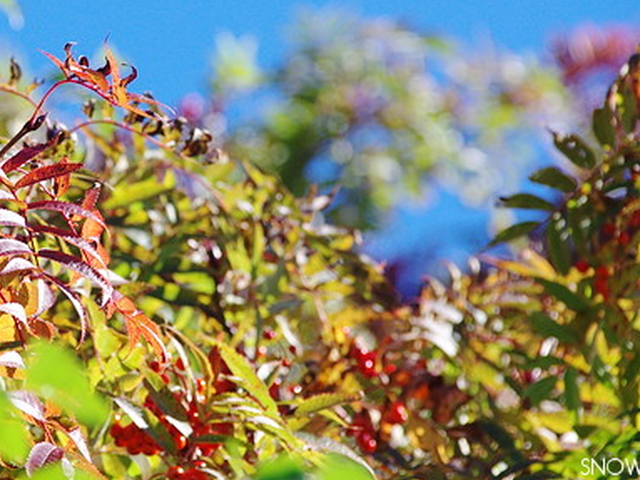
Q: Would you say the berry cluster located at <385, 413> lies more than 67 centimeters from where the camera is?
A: yep
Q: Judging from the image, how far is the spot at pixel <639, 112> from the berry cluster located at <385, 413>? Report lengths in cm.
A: 27.7
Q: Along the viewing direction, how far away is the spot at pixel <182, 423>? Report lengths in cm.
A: 108.9
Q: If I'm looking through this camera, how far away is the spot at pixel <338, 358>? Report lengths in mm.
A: 1343
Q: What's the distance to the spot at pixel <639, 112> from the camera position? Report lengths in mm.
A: 1350
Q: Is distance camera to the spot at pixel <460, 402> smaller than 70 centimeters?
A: nope
